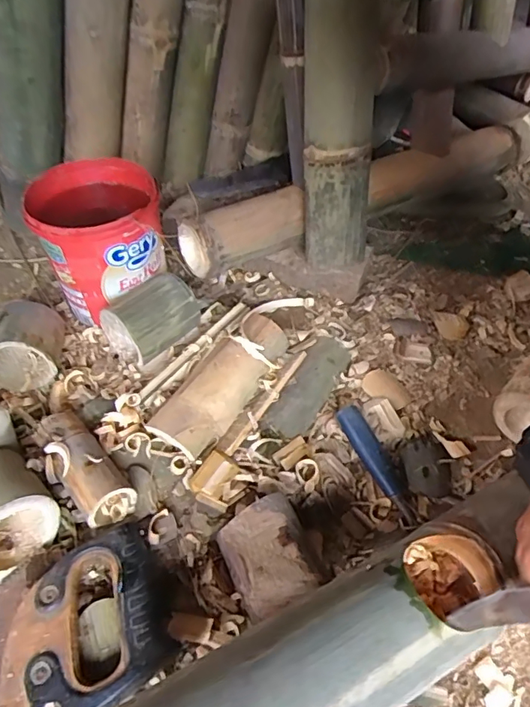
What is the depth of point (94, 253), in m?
0.516
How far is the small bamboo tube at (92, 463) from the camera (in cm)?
43.8
